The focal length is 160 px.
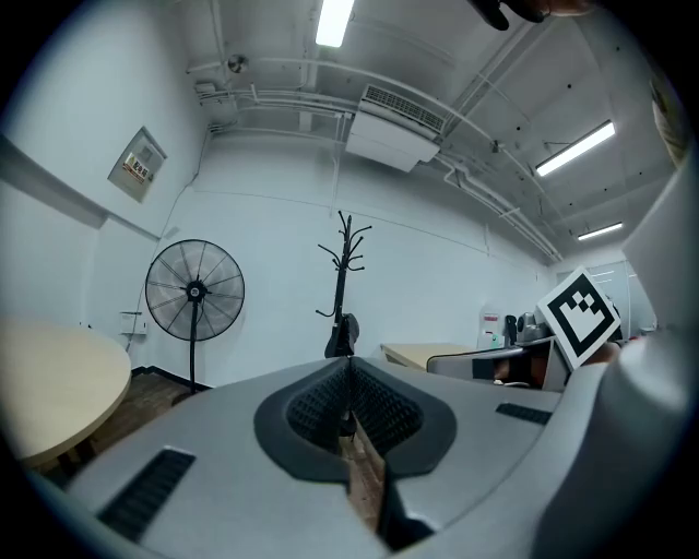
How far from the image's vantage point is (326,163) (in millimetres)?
1917

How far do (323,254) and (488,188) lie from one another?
8.575 ft

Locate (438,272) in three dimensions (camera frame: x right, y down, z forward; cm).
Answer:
(122.3, -5.8, 210.7)

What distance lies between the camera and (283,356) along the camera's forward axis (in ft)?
4.926

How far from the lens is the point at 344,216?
187.9 centimetres

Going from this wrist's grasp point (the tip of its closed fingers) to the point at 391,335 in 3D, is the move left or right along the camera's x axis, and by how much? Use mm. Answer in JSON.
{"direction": "right", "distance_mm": 478}

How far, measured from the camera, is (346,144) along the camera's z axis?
6.143 feet

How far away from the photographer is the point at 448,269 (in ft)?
7.102

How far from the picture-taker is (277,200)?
1707mm

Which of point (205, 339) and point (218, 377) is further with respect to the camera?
point (218, 377)

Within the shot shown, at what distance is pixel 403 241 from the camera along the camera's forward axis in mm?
2030

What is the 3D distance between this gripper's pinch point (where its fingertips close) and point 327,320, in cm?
161.9

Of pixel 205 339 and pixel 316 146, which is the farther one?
pixel 316 146

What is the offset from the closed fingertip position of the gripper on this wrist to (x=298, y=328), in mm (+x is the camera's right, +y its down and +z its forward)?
(-514, 464, 1473)

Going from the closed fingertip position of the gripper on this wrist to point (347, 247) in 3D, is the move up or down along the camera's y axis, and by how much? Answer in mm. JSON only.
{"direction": "up", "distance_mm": 266}

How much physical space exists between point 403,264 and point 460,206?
1729 mm

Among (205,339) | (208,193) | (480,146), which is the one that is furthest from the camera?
(480,146)

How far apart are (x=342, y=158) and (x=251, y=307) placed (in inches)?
85.51

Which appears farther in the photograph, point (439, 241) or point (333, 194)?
point (439, 241)

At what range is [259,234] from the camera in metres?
1.611

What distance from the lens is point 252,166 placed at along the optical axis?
167.0 cm

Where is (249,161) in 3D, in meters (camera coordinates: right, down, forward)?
(-1.264, -1.472, 1.664)

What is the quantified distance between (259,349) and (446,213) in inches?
122.60

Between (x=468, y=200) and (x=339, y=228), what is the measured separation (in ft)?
8.511

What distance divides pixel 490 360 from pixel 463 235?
9.652ft

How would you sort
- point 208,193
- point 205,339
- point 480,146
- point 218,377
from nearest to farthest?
point 205,339, point 218,377, point 208,193, point 480,146

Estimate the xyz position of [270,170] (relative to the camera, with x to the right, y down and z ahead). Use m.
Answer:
(-0.968, -1.302, 1.720)
